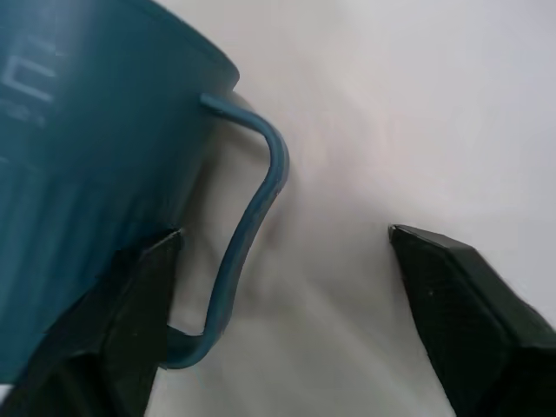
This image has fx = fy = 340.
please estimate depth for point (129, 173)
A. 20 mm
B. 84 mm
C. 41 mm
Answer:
B. 84 mm
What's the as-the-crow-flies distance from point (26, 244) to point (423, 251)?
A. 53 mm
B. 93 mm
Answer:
B. 93 mm
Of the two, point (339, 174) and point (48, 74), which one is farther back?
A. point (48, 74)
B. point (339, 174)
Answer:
B. point (339, 174)
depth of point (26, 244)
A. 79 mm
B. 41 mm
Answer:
A. 79 mm
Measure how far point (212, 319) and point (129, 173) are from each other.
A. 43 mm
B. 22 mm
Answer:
A. 43 mm
